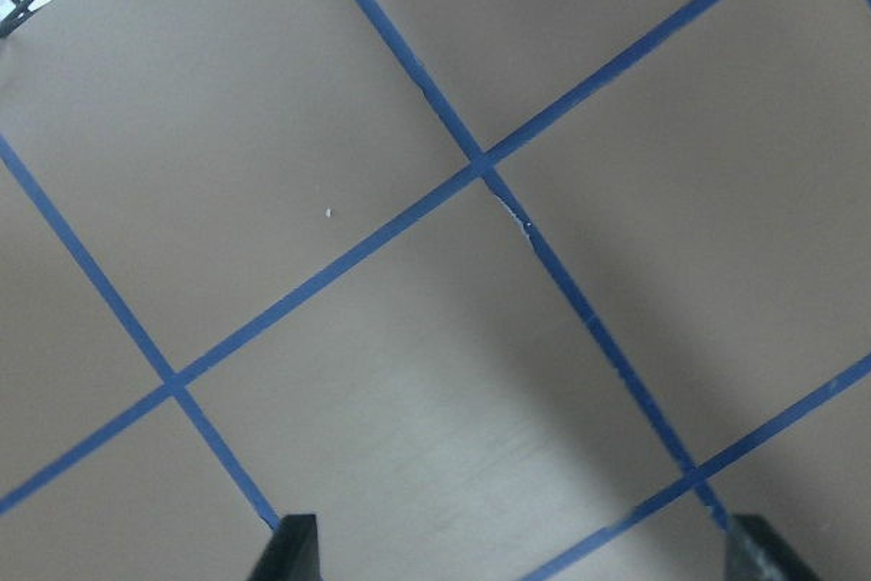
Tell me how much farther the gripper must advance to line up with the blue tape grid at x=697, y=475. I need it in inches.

10.1 inches

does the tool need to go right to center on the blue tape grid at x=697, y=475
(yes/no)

yes

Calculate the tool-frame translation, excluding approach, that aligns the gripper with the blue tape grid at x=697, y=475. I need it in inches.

5.2 inches to the right, 3.5 inches down

